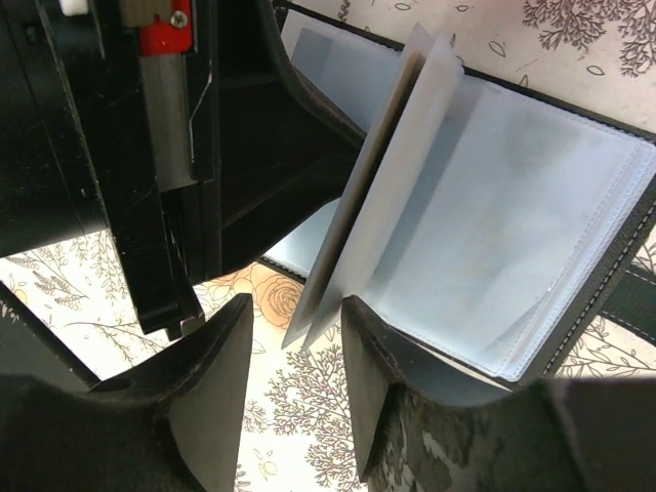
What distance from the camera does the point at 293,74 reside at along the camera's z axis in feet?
0.326

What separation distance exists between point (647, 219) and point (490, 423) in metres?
0.155

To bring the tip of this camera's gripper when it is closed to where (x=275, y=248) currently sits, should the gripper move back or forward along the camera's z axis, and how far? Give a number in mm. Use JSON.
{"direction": "forward", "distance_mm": 50}

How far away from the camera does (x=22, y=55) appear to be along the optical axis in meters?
0.068

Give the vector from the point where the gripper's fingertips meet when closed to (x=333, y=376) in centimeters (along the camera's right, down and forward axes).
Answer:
(1.3, 4.0, 5.5)

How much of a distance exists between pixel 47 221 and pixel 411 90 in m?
0.091

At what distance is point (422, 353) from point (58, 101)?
0.084 meters

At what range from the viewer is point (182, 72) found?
2.74 inches

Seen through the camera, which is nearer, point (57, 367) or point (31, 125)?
point (31, 125)

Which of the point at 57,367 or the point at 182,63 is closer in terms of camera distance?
the point at 182,63

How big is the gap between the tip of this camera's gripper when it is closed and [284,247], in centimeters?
5.3

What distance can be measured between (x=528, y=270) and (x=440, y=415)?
0.471ft

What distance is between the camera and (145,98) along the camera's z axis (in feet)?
0.217

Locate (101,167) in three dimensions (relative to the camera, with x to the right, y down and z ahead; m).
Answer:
(-0.037, -0.013, 0.070)

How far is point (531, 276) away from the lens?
0.570ft

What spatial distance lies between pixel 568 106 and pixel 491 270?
64mm

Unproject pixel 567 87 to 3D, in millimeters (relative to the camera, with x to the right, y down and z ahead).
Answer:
(83, -55, 160)

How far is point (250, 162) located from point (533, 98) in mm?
108

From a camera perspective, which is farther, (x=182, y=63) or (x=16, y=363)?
(x=16, y=363)

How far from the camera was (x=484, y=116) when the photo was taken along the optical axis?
167 millimetres

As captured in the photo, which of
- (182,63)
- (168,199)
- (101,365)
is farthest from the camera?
(101,365)

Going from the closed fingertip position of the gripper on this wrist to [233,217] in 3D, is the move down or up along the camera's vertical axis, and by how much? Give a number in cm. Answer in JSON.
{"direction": "up", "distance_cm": 2.8}

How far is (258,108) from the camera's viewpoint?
105 mm

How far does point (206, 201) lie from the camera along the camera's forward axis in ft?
0.330

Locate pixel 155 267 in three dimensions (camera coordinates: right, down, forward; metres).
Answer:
(-0.038, 0.005, 0.095)

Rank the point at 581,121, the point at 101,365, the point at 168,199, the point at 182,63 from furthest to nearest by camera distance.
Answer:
the point at 101,365 → the point at 581,121 → the point at 168,199 → the point at 182,63

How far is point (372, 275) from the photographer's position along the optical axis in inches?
7.16
